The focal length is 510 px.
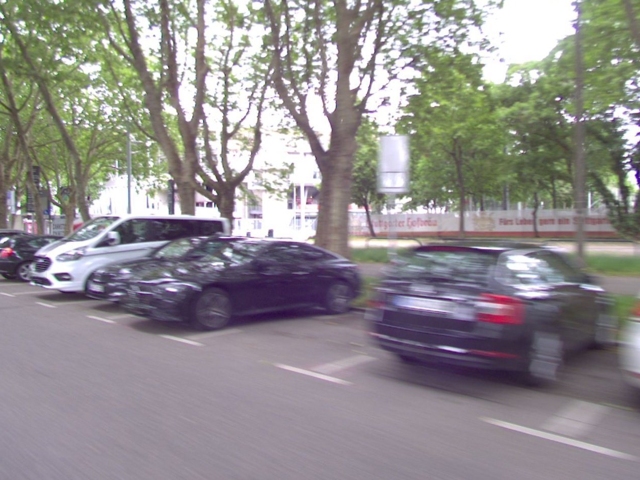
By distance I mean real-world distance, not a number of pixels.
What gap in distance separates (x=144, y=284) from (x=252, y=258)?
292cm

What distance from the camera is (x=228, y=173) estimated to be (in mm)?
27911

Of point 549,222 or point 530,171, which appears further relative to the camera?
point 549,222

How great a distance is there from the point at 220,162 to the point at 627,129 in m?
26.9

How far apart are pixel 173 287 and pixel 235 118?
2930cm

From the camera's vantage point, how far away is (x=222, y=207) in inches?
1079

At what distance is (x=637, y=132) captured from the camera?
3399 cm

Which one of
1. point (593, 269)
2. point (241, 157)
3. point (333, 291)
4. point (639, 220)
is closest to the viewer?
point (593, 269)

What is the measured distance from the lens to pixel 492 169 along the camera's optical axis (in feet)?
139

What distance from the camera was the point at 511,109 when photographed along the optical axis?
109 ft

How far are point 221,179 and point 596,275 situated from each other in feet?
73.9

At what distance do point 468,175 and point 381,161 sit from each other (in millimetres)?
34226

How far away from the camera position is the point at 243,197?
94.8ft

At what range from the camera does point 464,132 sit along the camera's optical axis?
3725 cm

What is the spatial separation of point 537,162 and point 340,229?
31354 mm

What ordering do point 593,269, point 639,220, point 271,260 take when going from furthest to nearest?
point 639,220, point 271,260, point 593,269

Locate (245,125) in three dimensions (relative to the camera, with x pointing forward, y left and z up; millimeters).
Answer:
(35561, 5293, 7862)

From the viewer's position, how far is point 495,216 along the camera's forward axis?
41.2 metres

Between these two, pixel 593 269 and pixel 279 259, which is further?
pixel 279 259

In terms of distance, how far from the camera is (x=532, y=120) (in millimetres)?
32628

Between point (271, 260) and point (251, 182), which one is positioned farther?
point (251, 182)

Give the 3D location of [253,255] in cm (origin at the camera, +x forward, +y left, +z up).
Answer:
(1026, 136, -31)

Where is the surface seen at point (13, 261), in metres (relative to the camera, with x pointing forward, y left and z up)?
(15.01, 9.15, -0.62)
